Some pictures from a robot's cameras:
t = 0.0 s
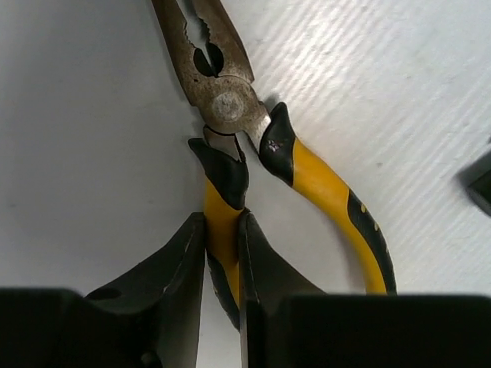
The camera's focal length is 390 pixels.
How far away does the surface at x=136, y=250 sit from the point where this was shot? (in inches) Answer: 6.0
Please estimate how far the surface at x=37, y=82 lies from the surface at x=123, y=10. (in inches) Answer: 1.5
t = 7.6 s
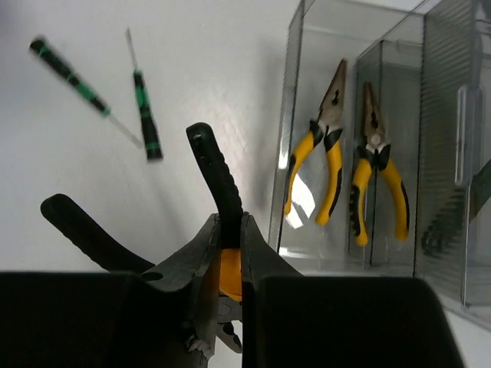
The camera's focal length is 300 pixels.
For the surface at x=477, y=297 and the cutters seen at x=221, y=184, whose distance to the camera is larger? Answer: surface at x=477, y=297
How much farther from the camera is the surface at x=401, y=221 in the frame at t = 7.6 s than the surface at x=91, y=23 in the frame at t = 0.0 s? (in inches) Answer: 6.3
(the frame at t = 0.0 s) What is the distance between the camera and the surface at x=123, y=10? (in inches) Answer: 4.7
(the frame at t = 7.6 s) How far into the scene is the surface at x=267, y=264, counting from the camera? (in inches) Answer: 3.4
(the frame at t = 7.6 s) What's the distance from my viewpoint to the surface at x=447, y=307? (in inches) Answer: 8.7
